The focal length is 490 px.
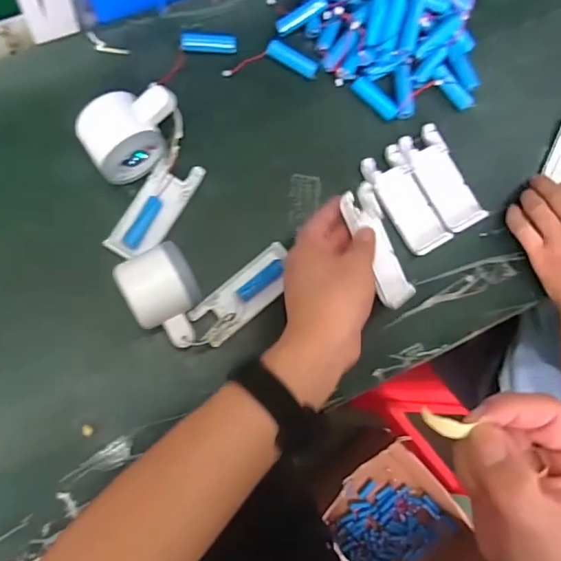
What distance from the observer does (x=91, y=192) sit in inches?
17.16

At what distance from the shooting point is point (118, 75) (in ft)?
1.514

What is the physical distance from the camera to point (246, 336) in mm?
434

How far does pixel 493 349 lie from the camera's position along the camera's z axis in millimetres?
682

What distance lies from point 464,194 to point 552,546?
0.343 meters

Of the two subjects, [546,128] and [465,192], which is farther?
[546,128]

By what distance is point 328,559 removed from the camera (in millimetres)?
540

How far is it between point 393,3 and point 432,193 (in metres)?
0.175

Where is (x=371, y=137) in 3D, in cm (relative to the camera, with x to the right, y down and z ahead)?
(8.9, -14.1, 51.5)

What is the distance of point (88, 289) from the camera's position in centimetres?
42.5

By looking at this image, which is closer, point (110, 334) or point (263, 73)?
point (110, 334)

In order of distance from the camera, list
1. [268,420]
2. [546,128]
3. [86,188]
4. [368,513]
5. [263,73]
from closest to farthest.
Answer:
[268,420]
[86,188]
[263,73]
[546,128]
[368,513]

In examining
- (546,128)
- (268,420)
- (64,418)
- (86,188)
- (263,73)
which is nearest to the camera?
(268,420)

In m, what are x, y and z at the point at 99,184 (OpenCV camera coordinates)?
(-0.164, -0.085, 0.438)

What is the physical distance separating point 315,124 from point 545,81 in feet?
0.865

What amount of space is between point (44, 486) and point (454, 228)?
0.437 m

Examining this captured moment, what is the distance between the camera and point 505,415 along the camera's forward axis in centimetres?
26.4

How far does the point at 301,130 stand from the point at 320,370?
282 mm

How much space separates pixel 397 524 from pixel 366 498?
0.096 metres

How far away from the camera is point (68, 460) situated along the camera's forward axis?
38.5 cm

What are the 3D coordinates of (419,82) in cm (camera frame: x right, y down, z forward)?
(13.5, -19.4, 52.0)

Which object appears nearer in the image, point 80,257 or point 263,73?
point 80,257

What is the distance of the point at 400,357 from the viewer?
46.4 centimetres
